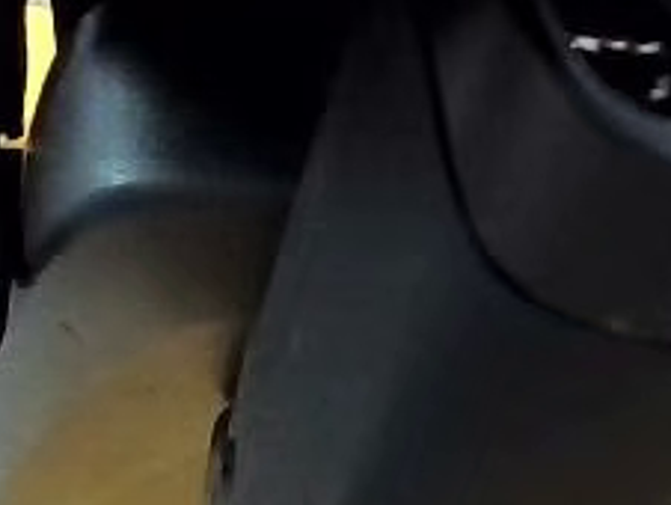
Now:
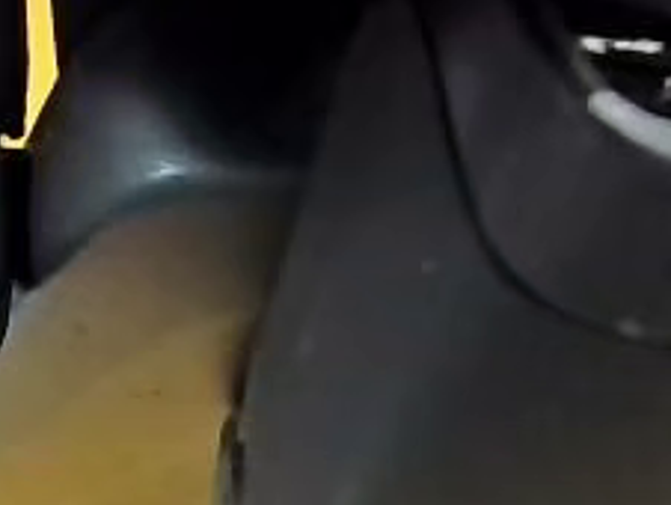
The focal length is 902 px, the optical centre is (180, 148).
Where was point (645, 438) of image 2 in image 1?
on the gripper
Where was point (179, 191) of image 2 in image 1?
moved
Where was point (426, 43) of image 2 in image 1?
on the gripper
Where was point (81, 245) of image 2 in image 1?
on the gripper
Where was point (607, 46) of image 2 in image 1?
on the gripper
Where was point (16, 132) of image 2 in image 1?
on the gripper
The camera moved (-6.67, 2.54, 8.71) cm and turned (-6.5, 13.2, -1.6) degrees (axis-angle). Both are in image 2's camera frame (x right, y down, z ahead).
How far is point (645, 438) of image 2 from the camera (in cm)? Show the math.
Match in image 1: it moves with the camera, so can't triangulate
Depth ≈ 6.1 cm
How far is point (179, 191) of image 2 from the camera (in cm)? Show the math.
Match in image 1: it moved, so can't triangulate
Depth ≈ 8.4 cm
